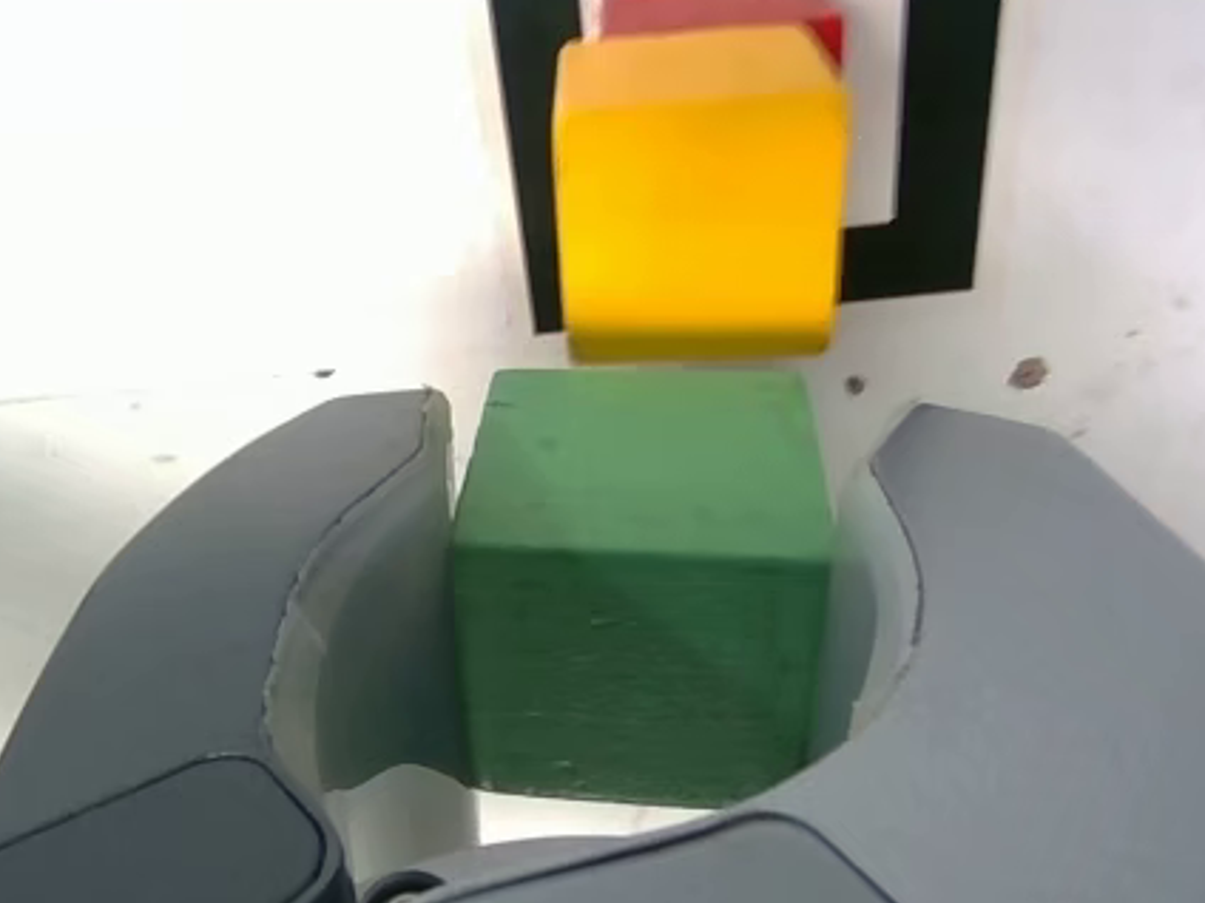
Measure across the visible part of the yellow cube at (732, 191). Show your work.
Physical size ≈ 3.9 cm
Endpoints: (556, 196), (846, 189)
Apparent size = sqrt((846 - 556)^2 + (196 - 189)^2) = 290 px
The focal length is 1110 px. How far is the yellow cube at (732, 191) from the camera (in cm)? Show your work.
Depth = focal length * physical size / apparent size = 1110 * 3.9 / 290 = 14.9 cm
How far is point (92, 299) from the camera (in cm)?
26.7
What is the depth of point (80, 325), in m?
0.271
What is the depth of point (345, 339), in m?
0.266
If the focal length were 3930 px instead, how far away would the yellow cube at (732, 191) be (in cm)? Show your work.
Depth = focal length * physical size / apparent size = 3930 * 3.9 / 290 = 52.9 cm
